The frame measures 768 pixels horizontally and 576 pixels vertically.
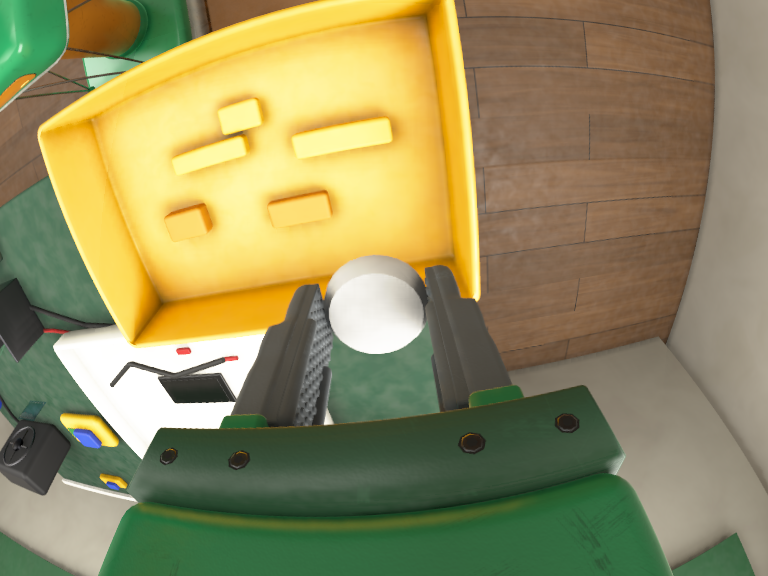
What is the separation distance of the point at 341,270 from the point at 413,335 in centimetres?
4.0

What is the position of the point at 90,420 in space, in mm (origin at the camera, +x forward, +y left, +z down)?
(774, 866, 391)

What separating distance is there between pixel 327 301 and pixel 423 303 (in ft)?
0.126

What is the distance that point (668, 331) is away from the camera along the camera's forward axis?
65.98 inches

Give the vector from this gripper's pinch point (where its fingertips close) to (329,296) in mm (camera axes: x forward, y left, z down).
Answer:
(-11, 18, -3)

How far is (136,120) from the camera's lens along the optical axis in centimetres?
41.8

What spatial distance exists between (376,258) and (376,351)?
4.0cm

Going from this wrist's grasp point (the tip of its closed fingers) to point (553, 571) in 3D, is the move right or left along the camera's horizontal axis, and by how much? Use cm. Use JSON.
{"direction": "right", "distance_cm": 2.5}

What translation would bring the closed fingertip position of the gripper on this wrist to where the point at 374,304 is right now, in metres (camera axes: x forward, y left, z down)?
(-0.012, 0.001, 0.000)

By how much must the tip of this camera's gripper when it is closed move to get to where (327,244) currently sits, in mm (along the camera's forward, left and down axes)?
(387, 82, -72)

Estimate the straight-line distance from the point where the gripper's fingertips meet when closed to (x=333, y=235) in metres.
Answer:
0.396

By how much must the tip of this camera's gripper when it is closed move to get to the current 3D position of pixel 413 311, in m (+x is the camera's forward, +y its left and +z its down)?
(-0.010, -0.015, 0.003)

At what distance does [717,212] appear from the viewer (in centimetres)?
117.8

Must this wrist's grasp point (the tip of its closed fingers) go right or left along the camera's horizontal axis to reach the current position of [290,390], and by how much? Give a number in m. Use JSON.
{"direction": "left", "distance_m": 0.022}

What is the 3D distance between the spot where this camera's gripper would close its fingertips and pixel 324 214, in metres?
0.365

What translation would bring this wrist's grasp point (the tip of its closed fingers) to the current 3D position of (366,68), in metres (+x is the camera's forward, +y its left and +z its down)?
(0.256, 0.019, -0.290)

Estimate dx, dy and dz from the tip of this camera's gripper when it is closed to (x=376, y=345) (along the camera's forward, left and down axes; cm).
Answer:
(-0.2, 0.0, 1.7)

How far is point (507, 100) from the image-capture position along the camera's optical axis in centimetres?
108.8

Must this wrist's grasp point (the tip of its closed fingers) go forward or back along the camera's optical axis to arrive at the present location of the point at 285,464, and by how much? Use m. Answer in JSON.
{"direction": "back", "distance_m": 0.095}

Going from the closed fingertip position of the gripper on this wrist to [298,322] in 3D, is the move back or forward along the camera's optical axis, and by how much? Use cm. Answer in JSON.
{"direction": "back", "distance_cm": 3.1}
